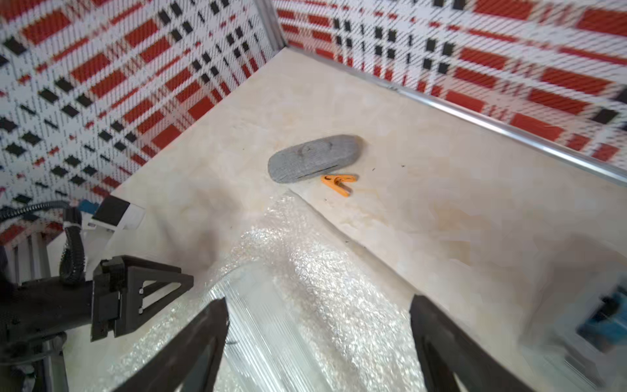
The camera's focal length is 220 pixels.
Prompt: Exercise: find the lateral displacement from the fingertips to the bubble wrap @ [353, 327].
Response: right by 1.9 inches

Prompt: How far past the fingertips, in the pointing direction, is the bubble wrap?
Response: 4.5 inches

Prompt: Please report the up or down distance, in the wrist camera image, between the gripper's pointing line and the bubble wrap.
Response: down by 7.0 inches

